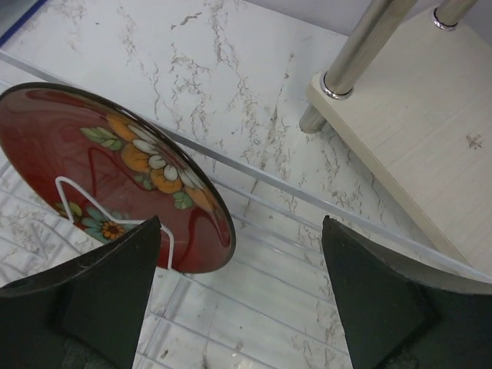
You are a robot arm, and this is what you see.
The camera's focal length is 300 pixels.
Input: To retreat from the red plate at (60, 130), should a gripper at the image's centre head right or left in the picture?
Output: right
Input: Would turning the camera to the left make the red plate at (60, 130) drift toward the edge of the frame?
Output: no
